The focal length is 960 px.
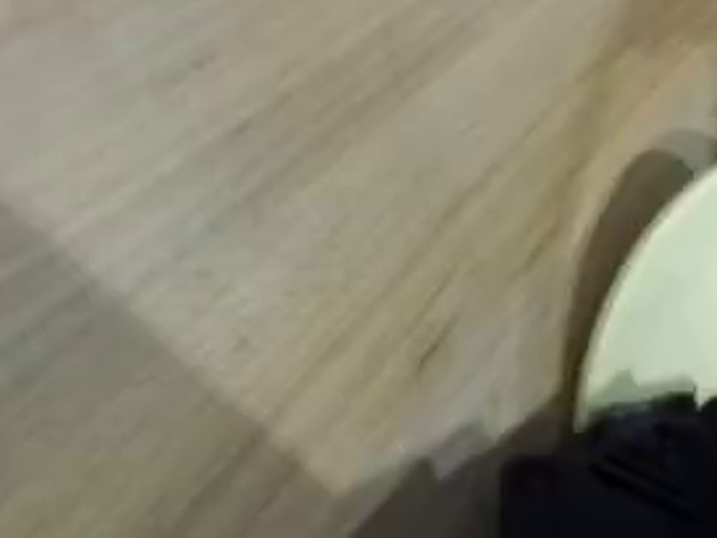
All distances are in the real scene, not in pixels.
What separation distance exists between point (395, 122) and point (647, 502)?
7.5 cm

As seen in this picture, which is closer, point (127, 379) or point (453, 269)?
point (127, 379)

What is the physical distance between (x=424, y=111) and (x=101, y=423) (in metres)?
0.069

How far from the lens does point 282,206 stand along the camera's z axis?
13.0 cm

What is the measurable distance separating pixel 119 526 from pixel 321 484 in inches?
1.28

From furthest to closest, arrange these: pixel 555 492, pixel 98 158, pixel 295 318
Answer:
pixel 555 492 > pixel 295 318 > pixel 98 158

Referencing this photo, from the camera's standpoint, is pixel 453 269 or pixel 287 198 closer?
pixel 287 198

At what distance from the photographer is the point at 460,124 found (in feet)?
0.515

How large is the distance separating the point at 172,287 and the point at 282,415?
25mm

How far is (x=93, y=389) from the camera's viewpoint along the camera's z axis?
0.365 feet

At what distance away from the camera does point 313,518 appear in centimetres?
13.7

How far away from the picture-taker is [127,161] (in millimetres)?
113

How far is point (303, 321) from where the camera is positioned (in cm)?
13.4

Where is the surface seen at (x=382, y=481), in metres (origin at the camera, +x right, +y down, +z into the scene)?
(0.004, 0.033, 0.147)

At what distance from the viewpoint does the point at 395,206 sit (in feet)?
0.480

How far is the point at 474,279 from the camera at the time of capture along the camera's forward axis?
16.1 centimetres

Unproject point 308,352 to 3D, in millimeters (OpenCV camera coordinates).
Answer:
(-7, 12, 135)

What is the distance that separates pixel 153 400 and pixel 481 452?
0.227ft

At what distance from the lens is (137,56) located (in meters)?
0.114

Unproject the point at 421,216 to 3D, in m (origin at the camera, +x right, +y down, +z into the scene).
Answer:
(0.010, -0.008, 0.151)

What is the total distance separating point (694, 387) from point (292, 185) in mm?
105

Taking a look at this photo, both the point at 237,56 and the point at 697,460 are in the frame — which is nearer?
the point at 237,56

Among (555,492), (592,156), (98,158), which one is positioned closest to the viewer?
(98,158)
